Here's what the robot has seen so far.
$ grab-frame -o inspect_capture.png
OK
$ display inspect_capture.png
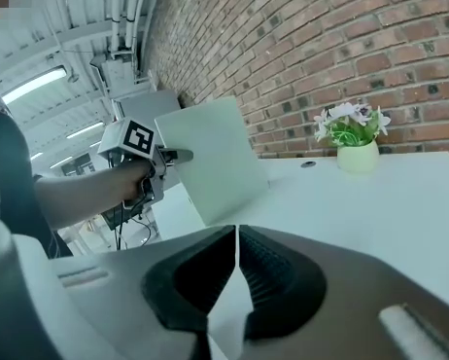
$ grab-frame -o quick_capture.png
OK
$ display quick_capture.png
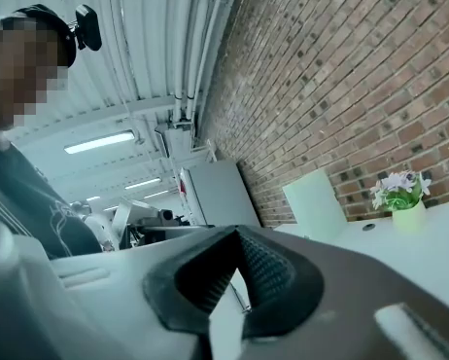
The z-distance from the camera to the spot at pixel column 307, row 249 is 0.07 metres.
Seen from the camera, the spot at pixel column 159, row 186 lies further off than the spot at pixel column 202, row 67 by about 3.07 metres.
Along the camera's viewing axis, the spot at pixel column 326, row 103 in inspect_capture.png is 0.40 metres out.
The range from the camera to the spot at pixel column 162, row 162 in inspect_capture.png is 0.28 metres.
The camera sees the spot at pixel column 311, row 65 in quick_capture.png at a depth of 0.51 metres.
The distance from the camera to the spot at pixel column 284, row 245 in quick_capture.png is 0.08 metres.
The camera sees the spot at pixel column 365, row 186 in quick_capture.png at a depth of 0.50 metres.
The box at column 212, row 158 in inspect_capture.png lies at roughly 0.40 metres from the camera.
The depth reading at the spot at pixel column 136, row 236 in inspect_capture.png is 2.37 metres.
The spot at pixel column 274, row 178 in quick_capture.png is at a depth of 1.12 metres.
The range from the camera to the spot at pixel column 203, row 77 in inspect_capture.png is 0.86 metres.
